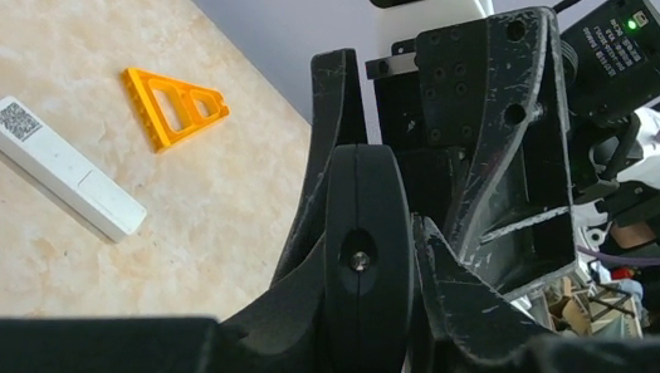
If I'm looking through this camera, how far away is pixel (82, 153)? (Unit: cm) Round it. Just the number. 52
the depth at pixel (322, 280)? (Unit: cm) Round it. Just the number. 10
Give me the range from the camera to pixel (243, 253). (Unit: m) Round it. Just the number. 0.62
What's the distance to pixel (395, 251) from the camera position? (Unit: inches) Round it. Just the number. 3
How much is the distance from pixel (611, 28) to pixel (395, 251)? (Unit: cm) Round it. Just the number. 22
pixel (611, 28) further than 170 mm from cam Yep.
